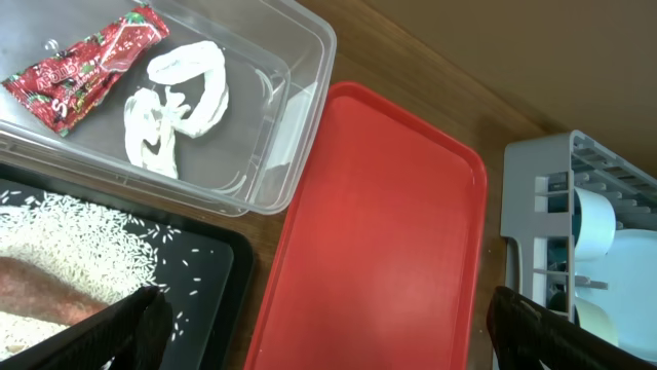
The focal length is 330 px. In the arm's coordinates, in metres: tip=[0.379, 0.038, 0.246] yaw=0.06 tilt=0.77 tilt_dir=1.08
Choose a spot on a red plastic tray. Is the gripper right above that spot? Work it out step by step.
Red plastic tray: pixel (368, 302)
Spot straight below the gripper: (206, 262)
Offset right in the image ~ 0.187 m
Offset up in the image ~ -0.049 m
Image right, in the arm's axes = (cos(yaw), sin(yaw)) = (cos(0.06), sin(0.06)) = (0.998, 0.060)
Image up, in the arm's axes = (-sin(yaw), cos(yaw)) = (-0.060, 0.998)
Move = offset right * image right + offset up * image up = 0.187 * (0.998, 0.060) + (-0.049) * (-0.060, 0.998) = (0.190, -0.038) m
New position = tip + move = (0.379, 0.038) + (0.190, -0.038) = (0.569, 0.000) m
Length of the move = sqrt(0.190**2 + (-0.038)**2) = 0.194 m
Lined up (within 0.02 m)? 0.194 >= 0.02, so no
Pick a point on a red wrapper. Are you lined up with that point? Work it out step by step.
Red wrapper: pixel (60, 87)
Spot straight below the gripper: (206, 262)
Offset right in the image ~ -0.129 m
Offset up in the image ~ 0.144 m
Image right, in the arm's axes = (cos(yaw), sin(yaw)) = (cos(0.06), sin(0.06)) = (0.998, 0.060)
Image up, in the arm's axes = (-sin(yaw), cos(yaw)) = (-0.060, 0.998)
Move = offset right * image right + offset up * image up = -0.129 * (0.998, 0.060) + 0.144 * (-0.060, 0.998) = (-0.137, 0.136) m
New position = tip + move = (0.379, 0.038) + (-0.137, 0.136) = (0.242, 0.174) m
Length of the move = sqrt((-0.137)**2 + 0.136**2) = 0.193 m
Lined up (within 0.02 m)? 0.193 >= 0.02, so no
